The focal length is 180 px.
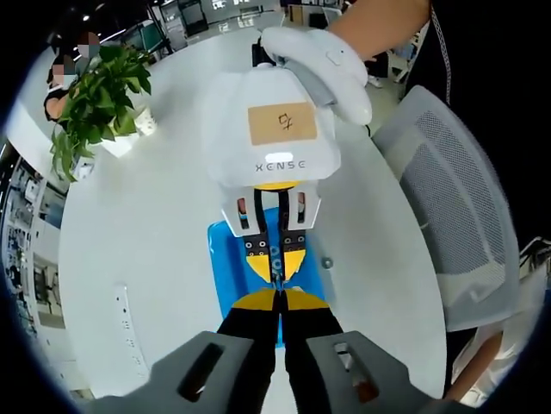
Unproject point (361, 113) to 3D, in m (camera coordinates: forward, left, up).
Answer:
(0.066, -0.036, 0.041)

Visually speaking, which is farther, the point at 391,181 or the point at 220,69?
the point at 220,69

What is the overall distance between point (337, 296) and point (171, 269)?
0.876ft

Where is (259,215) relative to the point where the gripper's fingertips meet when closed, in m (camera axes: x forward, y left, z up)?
(0.039, 0.020, 0.052)

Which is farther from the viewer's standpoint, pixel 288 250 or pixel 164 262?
pixel 164 262

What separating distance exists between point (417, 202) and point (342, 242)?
0.188 metres

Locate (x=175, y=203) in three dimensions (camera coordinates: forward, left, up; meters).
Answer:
(0.305, 0.196, 0.008)

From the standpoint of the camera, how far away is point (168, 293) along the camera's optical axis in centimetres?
23.9

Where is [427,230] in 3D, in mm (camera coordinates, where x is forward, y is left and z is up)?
(258, -284, -45)

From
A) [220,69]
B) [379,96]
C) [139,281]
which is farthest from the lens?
[379,96]

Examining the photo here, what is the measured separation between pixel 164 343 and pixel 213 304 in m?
0.141

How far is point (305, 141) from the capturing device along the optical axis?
0.218 ft

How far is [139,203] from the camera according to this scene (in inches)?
12.34

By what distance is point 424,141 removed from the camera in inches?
9.47

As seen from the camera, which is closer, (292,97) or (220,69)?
(292,97)

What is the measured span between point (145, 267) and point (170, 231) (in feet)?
0.306

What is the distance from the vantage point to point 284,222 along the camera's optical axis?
0.156 meters

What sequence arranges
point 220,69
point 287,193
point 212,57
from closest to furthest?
point 287,193 < point 220,69 < point 212,57

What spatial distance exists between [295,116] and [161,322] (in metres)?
0.350

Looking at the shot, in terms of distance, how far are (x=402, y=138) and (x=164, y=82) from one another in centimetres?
94.7

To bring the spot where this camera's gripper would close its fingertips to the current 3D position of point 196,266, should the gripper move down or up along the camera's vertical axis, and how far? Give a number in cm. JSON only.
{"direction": "down", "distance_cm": 3.5}

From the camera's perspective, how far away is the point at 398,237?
0.246 metres

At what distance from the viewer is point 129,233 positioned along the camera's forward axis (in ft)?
0.946

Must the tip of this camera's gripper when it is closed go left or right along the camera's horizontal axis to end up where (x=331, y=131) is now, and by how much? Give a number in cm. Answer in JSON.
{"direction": "right", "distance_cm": 2.0}

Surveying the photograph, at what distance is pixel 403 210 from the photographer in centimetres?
26.2

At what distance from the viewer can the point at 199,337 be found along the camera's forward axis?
0.158 ft

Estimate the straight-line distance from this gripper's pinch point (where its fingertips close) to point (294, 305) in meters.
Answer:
0.031
